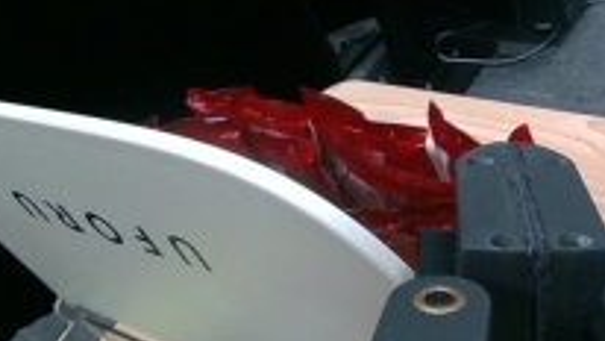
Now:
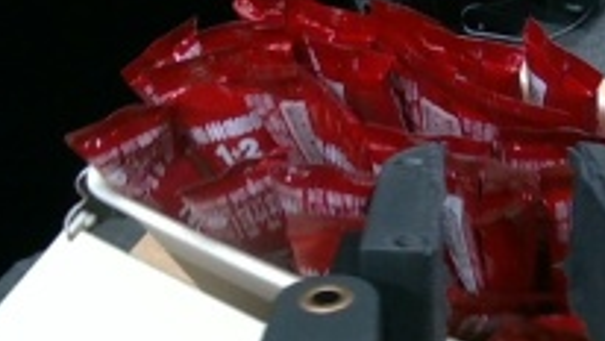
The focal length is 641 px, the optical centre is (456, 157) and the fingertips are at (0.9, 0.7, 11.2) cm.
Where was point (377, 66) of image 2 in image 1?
[307, 151]
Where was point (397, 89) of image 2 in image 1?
[331, 165]
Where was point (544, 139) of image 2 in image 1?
[440, 208]
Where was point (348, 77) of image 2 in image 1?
[286, 161]
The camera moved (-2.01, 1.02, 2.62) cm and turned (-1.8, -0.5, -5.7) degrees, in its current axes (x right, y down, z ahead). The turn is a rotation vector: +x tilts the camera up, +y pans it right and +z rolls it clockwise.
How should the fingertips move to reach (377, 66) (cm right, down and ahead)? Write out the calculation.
Match in image 1: (307, 151)
Lens distortion: small
Without the rotation = (307, 151) rotated by (1.8, 0.5, 5.7) degrees = (315, 116)
Shift in x = 315 - 377 = -62 px
Pixels from centre = 315 - 456 = -141 px
Depth = (focal length × move right - pixels from centre × move ahead) / shift = (641 × (-2.01) - (-141) × 2.62) / (-62) = (-1288.41 - (-369.42)) / (-62) = -918.99 / (-62) = 14.8 cm
Right of the camera = (x - centre x) × depth / focal length = (377 - 456) × 14.8 / 641 = -1.8 cm
Down from the camera = (y - centre y) × depth / focal length = (66 - 157) × 14.8 / 641 = -2.1 cm
Offset = (right, down, depth) - fingertips = (-1.8, -2.1, 14.8) - (0.9, 0.7, 11.2) = (-2.7, -2.8, 3.6) cm
Between the fingers? no
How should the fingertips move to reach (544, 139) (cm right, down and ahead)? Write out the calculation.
Match in image 1: (440, 208)
Lens distortion: small
Without the rotation = (440, 208) rotated by (1.8, 0.5, 5.7) degrees = (442, 186)
Shift in x = 442 - 544 = -102 px
Pixels from centre = 442 - 456 = -14 px
Depth = (focal length × move right - pixels from centre × move ahead) / shift = (641 × (-2.01) - (-14) × 2.62) / (-102) = (-1288.41 - (-36.68)) / (-102) = -1251.73 / (-102) = 12.3 cm
Right of the camera = (x - centre x) × depth / focal length = (544 - 456) × 12.3 / 641 = 1.7 cm
Down from the camera = (y - centre y) × depth / focal length = (139 - 157) × 12.3 / 641 = -0.3 cm
Offset = (right, down, depth) - fingertips = (1.7, -0.3, 12.3) - (0.9, 0.7, 11.2) = (0.8, -1.0, 1.1) cm
Between the fingers? maybe
